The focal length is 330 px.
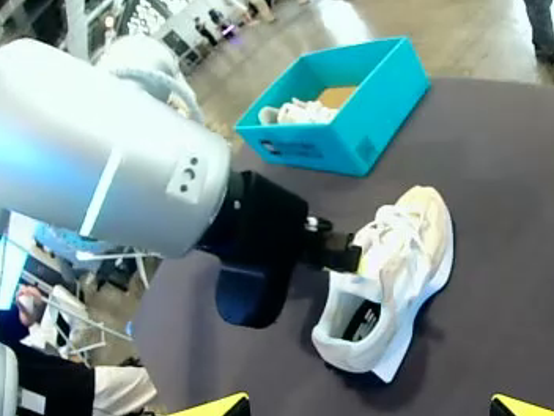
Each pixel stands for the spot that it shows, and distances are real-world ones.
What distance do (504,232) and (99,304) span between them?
15.863ft

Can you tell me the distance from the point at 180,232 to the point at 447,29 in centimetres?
313.1

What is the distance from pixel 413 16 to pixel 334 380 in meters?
3.696

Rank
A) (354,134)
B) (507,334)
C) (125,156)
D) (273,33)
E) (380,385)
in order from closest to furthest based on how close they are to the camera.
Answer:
(125,156), (507,334), (380,385), (354,134), (273,33)

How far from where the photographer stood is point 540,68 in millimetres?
1511

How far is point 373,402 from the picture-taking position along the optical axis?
362 mm

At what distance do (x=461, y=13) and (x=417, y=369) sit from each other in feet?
11.154

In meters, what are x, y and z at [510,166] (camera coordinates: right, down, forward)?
(0.358, -0.085, 0.429)

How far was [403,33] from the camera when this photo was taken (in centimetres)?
277.7

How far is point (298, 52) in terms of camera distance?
403.0 centimetres

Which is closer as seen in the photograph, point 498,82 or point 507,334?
point 507,334

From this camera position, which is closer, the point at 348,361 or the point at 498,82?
the point at 348,361

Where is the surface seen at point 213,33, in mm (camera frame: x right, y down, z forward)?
(-1755, -4130, 7047)

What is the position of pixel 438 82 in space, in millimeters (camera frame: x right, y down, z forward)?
(346, -310, 671)

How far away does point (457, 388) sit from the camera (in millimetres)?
302

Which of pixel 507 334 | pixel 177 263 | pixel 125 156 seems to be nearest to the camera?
pixel 125 156

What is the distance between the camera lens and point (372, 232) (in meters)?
0.414

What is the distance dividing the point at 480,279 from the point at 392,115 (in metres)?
0.391

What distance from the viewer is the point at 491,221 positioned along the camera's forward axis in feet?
1.311

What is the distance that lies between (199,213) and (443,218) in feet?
1.111

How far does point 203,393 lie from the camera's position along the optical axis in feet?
1.917

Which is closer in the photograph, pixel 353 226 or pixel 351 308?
pixel 351 308

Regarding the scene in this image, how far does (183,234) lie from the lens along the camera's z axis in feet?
0.671
